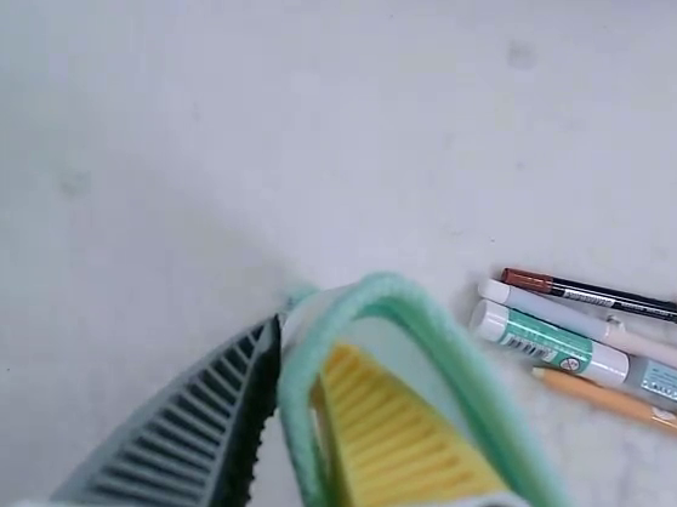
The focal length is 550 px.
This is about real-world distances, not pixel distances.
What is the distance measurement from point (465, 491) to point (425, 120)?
7.99 inches

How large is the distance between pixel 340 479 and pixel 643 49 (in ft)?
0.867

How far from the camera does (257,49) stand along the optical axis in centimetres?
25.5

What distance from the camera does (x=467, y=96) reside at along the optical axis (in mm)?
261

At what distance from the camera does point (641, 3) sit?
265 millimetres

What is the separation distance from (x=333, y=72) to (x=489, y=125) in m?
0.079

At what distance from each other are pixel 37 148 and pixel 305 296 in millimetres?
142

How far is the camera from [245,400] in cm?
10.4

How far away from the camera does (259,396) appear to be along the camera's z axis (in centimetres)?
11.0

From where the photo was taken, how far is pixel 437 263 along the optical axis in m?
0.262

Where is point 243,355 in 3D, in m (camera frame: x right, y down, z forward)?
(-0.021, 0.022, 0.118)

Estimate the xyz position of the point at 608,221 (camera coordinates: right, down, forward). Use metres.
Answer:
(0.129, -0.015, 0.267)

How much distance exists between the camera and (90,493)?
0.079 metres

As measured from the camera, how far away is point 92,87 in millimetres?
251

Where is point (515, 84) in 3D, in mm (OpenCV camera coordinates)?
(84, -80, 262)

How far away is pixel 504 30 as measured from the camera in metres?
0.261

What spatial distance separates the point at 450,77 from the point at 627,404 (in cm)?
17.1

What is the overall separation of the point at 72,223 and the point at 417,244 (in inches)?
6.38
